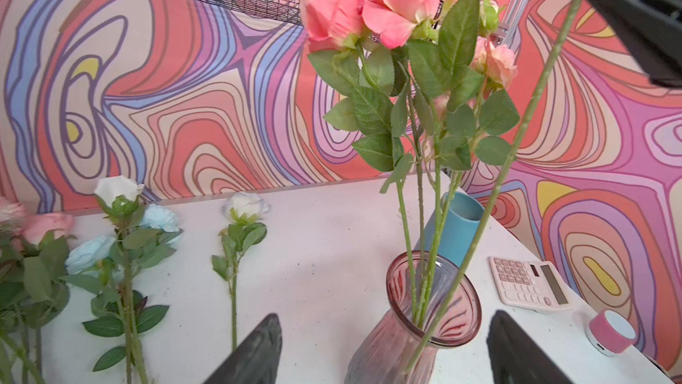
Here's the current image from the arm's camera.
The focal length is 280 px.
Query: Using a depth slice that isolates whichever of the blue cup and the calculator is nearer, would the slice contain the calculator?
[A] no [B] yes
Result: A
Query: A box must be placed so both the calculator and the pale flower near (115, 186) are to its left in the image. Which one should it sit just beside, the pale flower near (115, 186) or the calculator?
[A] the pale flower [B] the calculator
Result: B
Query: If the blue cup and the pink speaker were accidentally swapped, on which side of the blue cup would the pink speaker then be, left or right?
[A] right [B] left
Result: B
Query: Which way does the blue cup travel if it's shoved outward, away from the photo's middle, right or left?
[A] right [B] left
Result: A
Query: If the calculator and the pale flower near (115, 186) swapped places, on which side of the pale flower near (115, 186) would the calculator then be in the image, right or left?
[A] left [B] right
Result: A
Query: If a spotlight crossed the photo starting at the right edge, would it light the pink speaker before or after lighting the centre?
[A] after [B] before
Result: B
